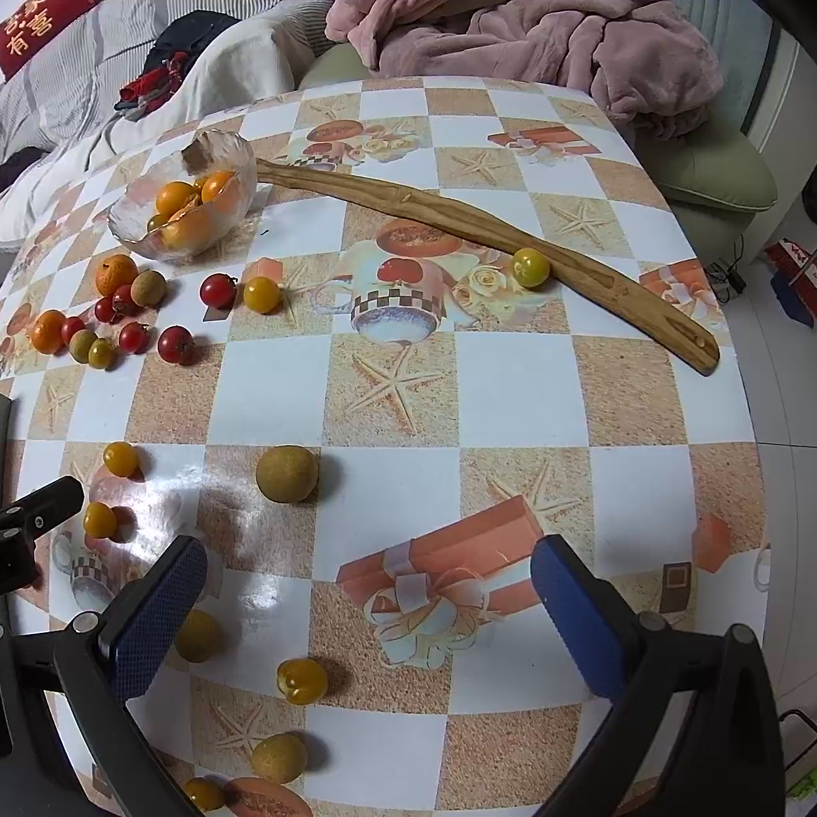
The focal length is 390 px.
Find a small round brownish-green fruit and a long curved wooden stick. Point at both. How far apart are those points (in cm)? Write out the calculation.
Small round brownish-green fruit: pixel (287, 472), depth ≈ 16.5 cm
Long curved wooden stick: pixel (577, 271), depth ≈ 18.6 cm
Gap across the image ≈ 19.1 cm
Depth gap = 18.6 - 16.5 = 2.1 cm
Distance = sqrt(gap across the image^2 + depth gap^2) = sqrt(19.1^2 + 2.1^2) = 19.2 cm
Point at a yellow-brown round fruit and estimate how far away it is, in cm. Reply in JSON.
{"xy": [280, 755], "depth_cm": 12.4}
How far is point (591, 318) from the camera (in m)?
0.187
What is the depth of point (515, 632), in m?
0.146
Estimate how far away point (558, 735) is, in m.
0.123
